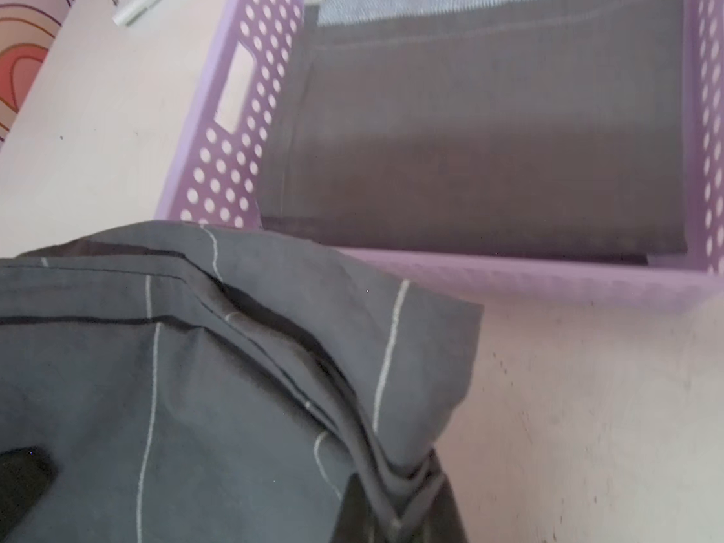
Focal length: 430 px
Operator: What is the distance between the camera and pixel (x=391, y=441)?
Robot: approximately 91 mm
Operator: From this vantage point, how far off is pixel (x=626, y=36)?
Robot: approximately 244 mm
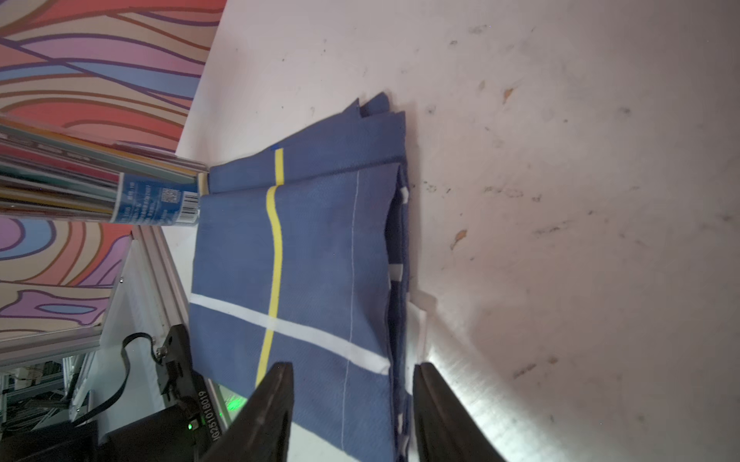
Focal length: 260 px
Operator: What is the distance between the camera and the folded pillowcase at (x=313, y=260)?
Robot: approximately 164 mm
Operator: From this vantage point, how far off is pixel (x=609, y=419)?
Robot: approximately 91 mm
